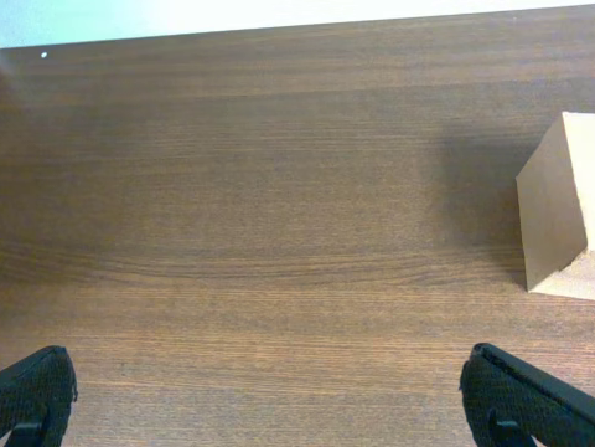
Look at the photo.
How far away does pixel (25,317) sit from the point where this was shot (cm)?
40.1 cm

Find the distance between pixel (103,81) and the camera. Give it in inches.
23.0 in

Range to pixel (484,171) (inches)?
18.0 in

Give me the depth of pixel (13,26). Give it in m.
0.614 m

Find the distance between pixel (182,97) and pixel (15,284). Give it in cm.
31.4 cm

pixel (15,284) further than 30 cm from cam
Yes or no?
yes

